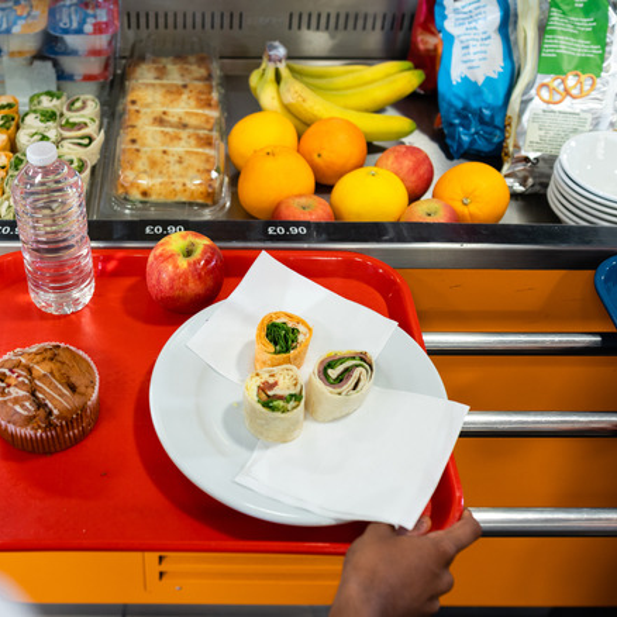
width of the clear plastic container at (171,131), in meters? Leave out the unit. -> 0.120
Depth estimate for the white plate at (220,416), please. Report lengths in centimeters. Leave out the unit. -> 72.1
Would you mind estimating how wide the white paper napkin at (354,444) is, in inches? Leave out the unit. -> 6.5
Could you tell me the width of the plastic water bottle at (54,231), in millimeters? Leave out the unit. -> 61
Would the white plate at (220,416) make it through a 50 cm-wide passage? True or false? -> True
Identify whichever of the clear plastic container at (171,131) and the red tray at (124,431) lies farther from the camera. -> clear plastic container
